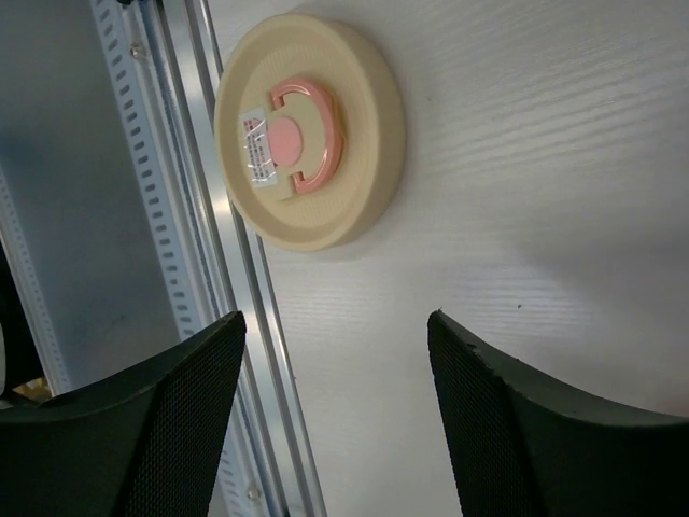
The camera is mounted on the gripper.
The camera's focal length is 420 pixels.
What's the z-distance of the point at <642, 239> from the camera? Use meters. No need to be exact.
Around 0.15 m
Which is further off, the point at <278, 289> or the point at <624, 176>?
The point at <278, 289>
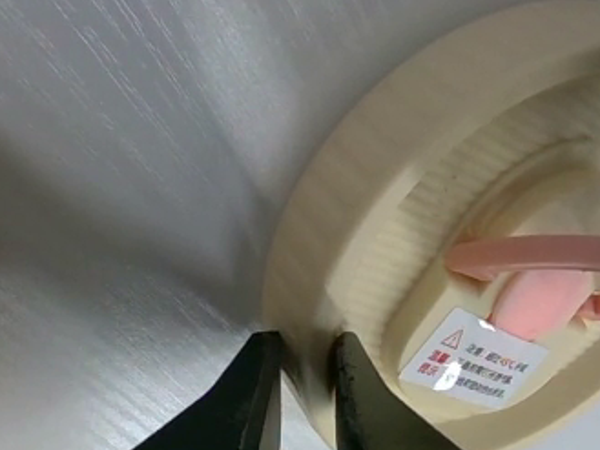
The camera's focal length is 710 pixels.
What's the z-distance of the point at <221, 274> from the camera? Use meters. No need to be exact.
Around 0.14 m
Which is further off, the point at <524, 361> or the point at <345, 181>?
The point at <524, 361>
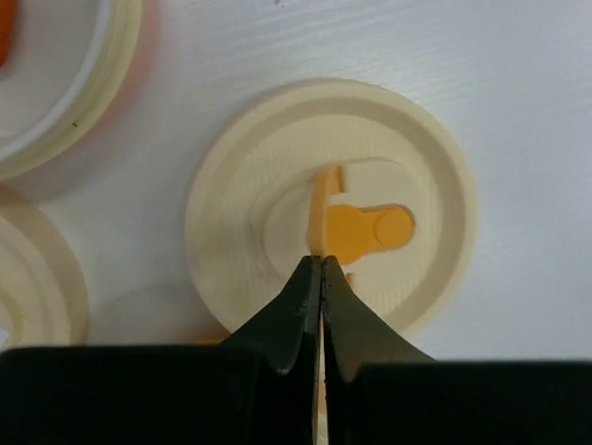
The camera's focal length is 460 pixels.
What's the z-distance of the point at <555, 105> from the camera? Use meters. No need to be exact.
Around 0.19 m
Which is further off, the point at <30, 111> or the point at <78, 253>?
The point at <78, 253>
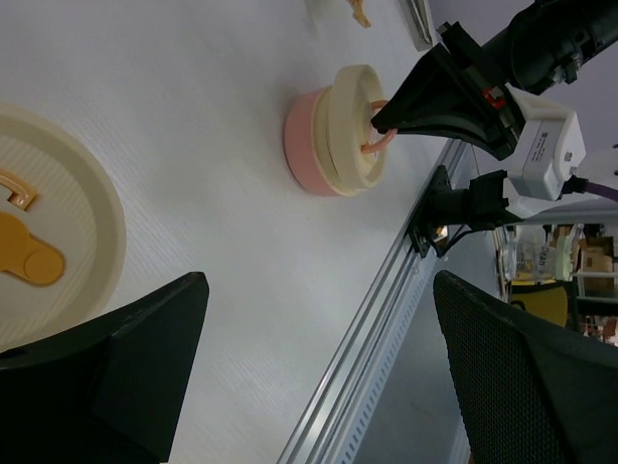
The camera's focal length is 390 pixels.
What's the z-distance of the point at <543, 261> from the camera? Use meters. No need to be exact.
Around 1.12 m
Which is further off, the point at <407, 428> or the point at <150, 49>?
The point at <407, 428>
